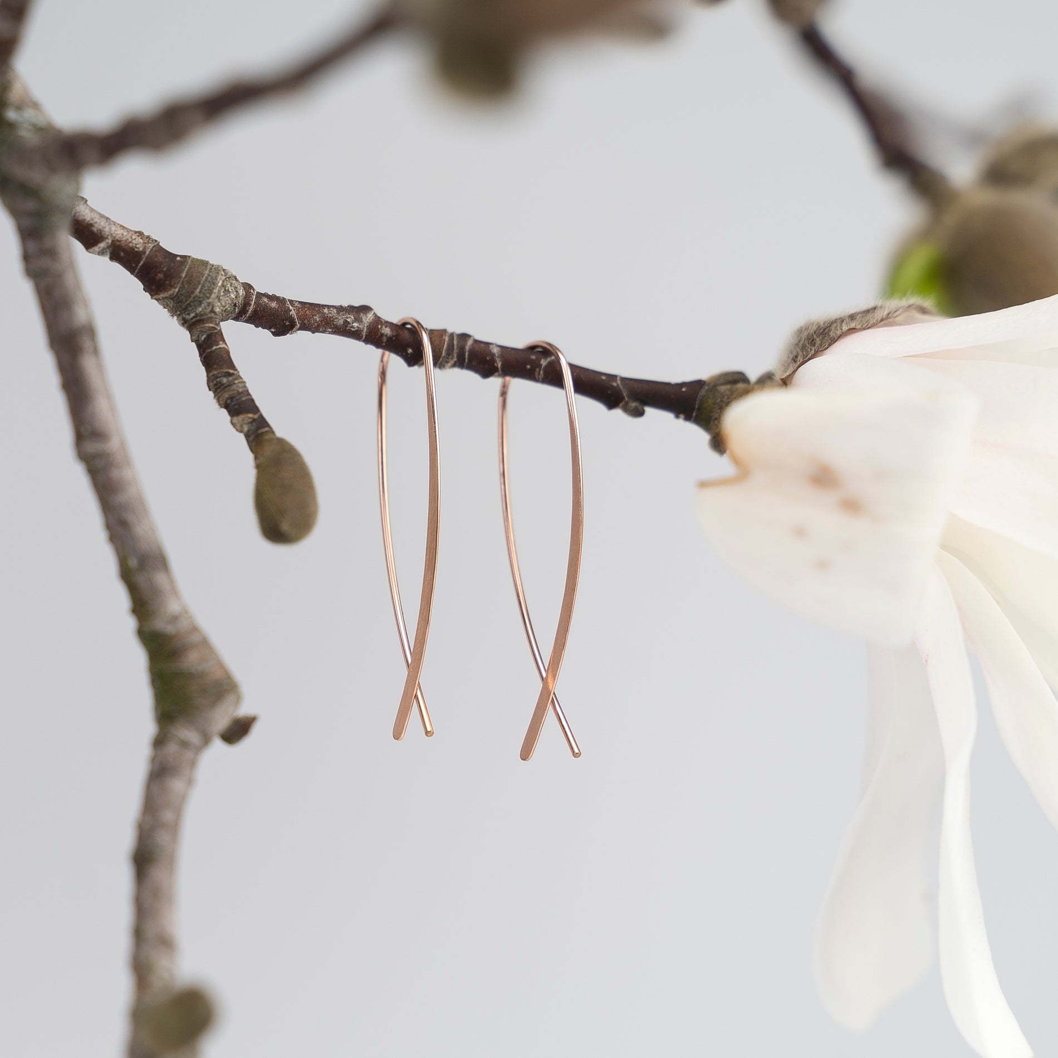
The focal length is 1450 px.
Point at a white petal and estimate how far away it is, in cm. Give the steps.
Location: (886, 856)
Edges: (860, 1027), (914, 650)
Apparent span = √((914 − 860)² + (1027 − 650)²) = 381 px
Real span ≈ 4.0 cm
Depth = focal length × real span / apparent span = 1450 × 4.0 / 381 = 15.2 cm
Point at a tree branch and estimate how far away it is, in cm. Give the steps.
Location: (363, 326)
Edges: (72, 231), (696, 411)
Apparent span = √((696 − 72)² + (411 − 231)²) = 649 px
Real span ≈ 6.0 cm
Depth = focal length × real span / apparent span = 1450 × 6.0 / 649 = 13.4 cm
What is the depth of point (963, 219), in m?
0.191
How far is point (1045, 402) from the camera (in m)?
0.136
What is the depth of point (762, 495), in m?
0.121
